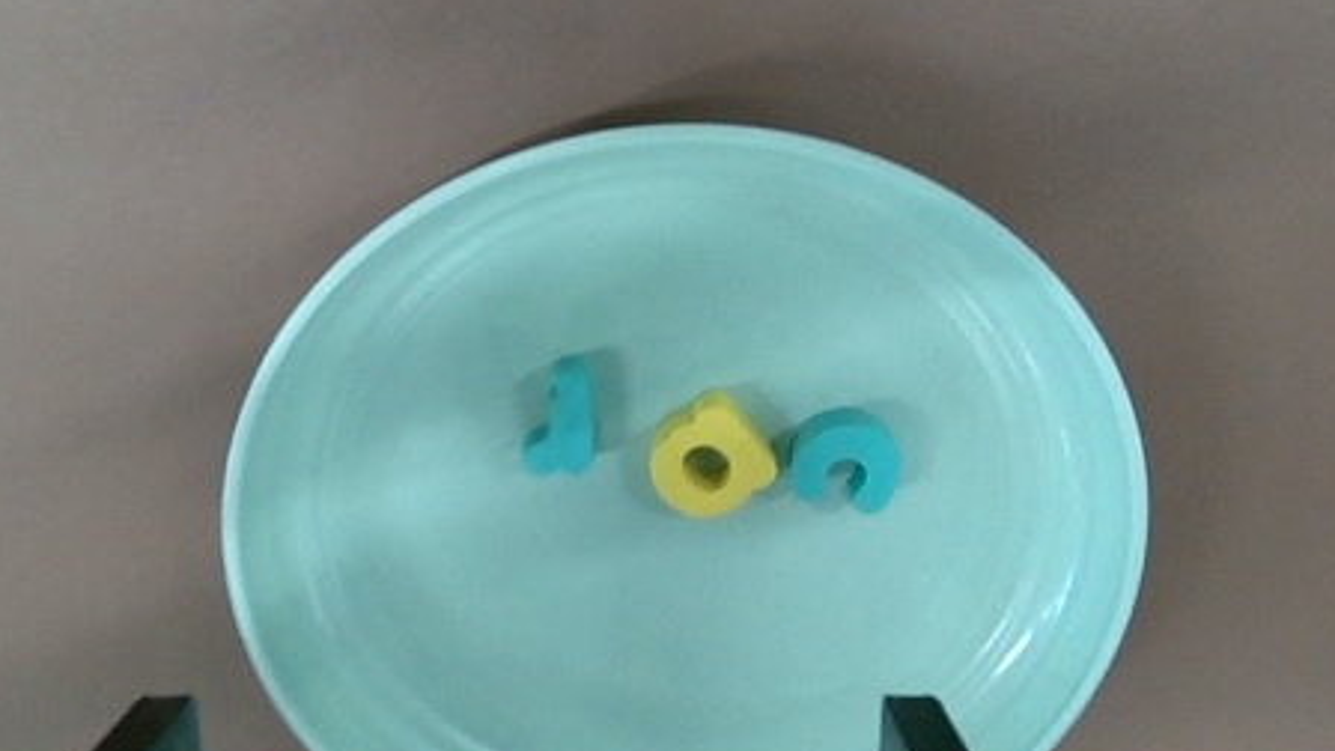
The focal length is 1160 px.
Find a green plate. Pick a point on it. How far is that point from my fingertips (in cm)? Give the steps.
Where the fingertips would meet: pixel (544, 720), depth: about 16.4 cm
Green plate: pixel (552, 704), depth: about 27.9 cm
Forward = object depth - fingertip depth = 27.9 - 16.4 = 11.5 cm
Right of the fingertips: about -0.5 cm
Down from the fingertips: about 4.0 cm
Straight-line distance = sqrt(forward^2 + right^2 + down^2) = sqrt(11.5^2 + (-0.5)^2 + 4.0^2) = 12.2 cm
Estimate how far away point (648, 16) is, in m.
0.23
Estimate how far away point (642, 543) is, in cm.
26.4
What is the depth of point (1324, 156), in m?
0.24
